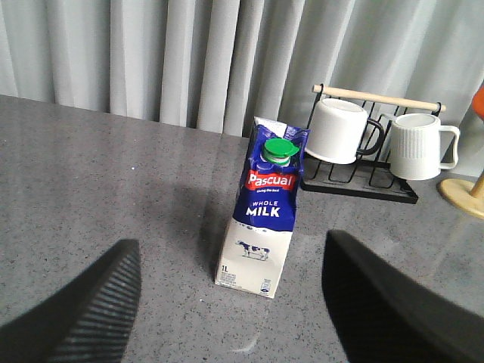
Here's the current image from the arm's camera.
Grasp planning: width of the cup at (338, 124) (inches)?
I'd say 5.2 in.
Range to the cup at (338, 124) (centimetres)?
60.3 cm or so.
